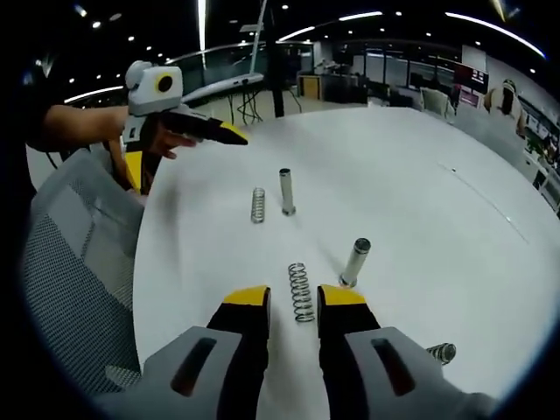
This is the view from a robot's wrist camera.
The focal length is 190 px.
how about the spot at pixel (x=346, y=93), is it farther than 70 inches from the camera
Yes.

Give the 3D distance separating the spot at pixel (x=424, y=143) and the spot at pixel (x=426, y=224).
14.2 inches.

Need to know if the spot at pixel (x=426, y=224) is further from the camera than the spot at pixel (x=188, y=313).
Yes.

Estimate the distance from the camera to the spot at pixel (x=211, y=174).
12.6 inches.

For this image, determine the depth of the spot at pixel (x=422, y=247).
6.5 inches.

